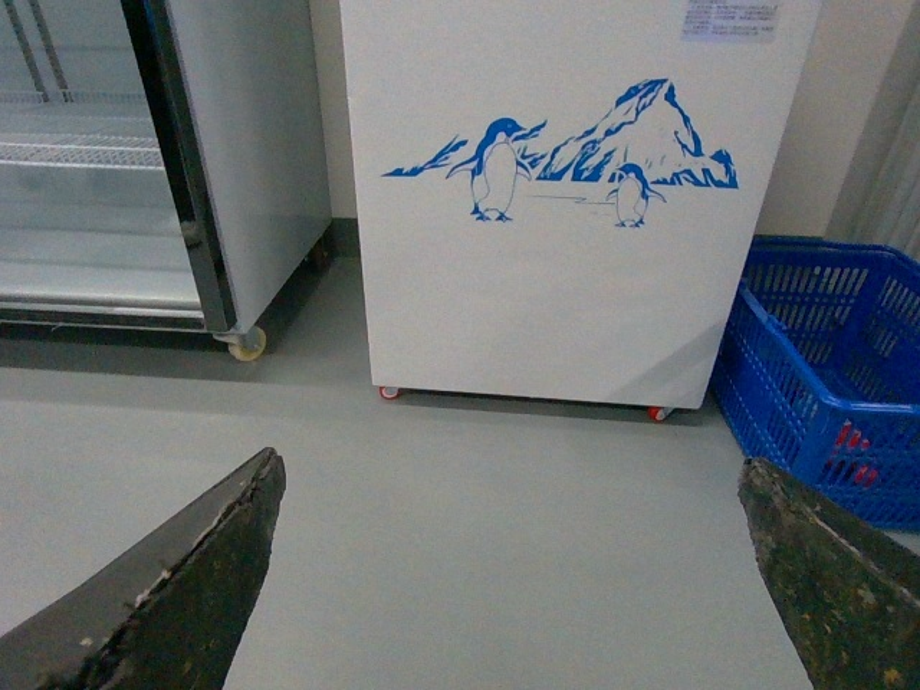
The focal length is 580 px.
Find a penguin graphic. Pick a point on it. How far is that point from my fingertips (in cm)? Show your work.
Where the fingertips would meet: at (510, 473), depth ~ 10.2 cm
Penguin graphic: at (630, 194), depth ~ 67.8 cm
Ahead = object depth - fingertip depth = 67.8 - 10.2 = 57.6 cm
Right of the fingertips ~ 19.3 cm
Down from the fingertips ~ -20.9 cm
Distance = sqrt(ahead**2 + right**2 + down**2) = sqrt(57.6**2 + 19.3**2 + (-20.9)**2) = 64.2 cm
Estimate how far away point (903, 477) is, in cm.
68.3
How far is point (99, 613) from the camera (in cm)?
6.2
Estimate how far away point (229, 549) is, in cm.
8.1
